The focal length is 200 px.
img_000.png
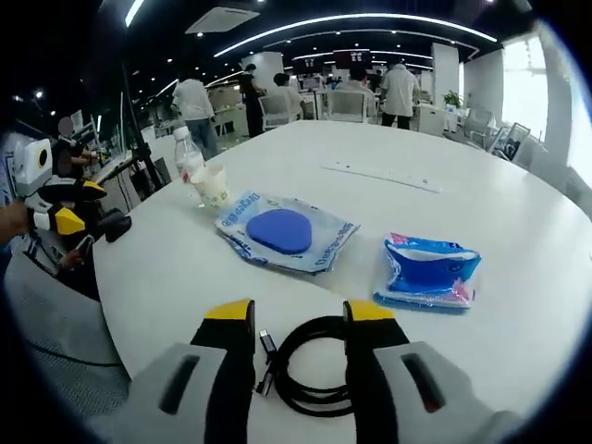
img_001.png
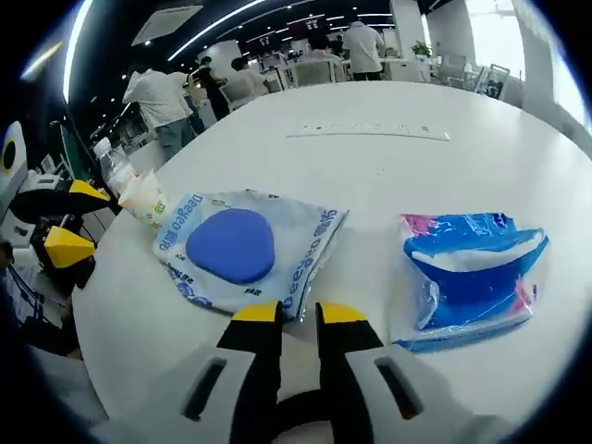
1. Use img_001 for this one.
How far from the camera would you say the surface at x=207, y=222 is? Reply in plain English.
Its depth is about 20.2 cm.
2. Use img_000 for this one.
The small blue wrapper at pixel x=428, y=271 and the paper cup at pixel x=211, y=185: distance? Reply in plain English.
~34.5 cm
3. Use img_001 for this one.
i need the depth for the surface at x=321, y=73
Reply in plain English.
It's roughly 157.1 cm from the lens.
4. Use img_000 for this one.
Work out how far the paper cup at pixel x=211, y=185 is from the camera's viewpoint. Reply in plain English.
The depth is 31.3 cm.
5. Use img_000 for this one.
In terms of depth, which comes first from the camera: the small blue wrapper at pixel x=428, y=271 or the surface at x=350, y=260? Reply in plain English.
It looks like the small blue wrapper at pixel x=428, y=271 is nearer.
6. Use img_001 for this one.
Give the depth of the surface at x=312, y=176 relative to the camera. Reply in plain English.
Estimated at 23.3 cm.
